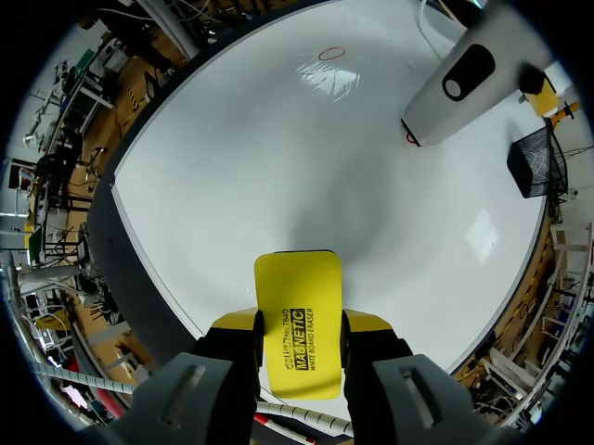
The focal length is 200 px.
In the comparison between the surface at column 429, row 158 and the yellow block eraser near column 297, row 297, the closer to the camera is the yellow block eraser near column 297, row 297.
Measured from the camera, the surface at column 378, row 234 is 171 mm away.
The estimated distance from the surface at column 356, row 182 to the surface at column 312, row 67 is 161 mm.
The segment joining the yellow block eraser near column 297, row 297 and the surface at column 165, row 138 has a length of 264 mm.
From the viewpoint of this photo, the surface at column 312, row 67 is 183 mm away.
